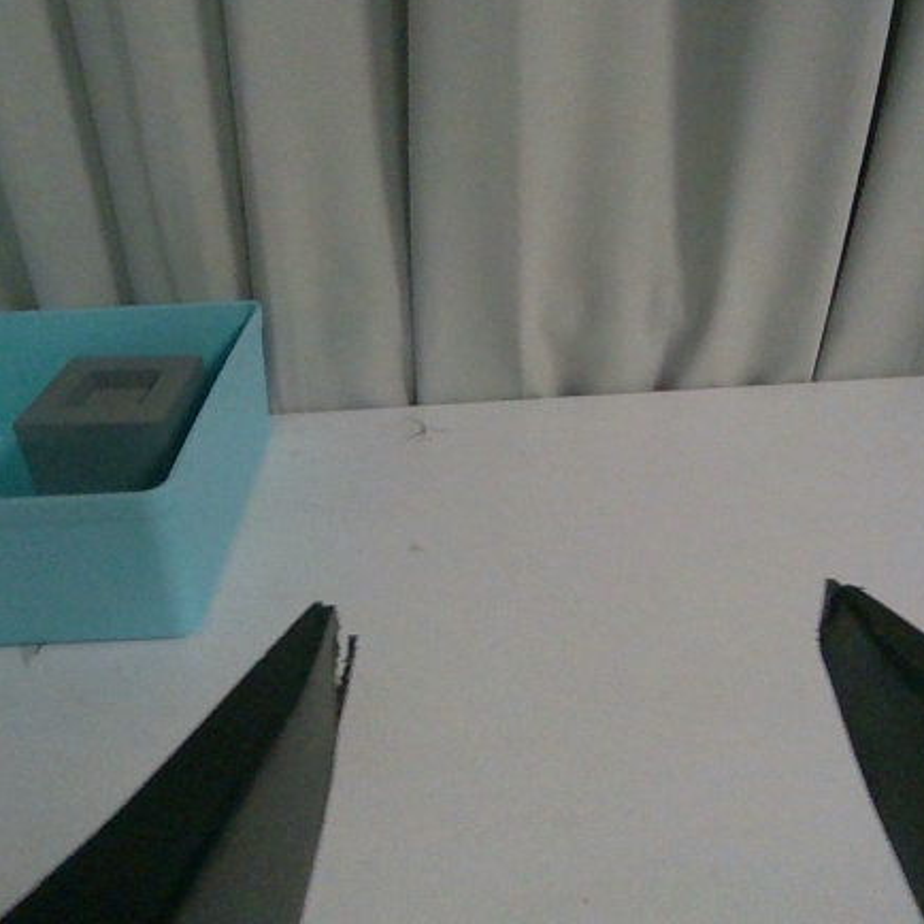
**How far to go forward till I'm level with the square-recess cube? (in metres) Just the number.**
0.346

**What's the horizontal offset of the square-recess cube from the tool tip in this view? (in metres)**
0.222 left

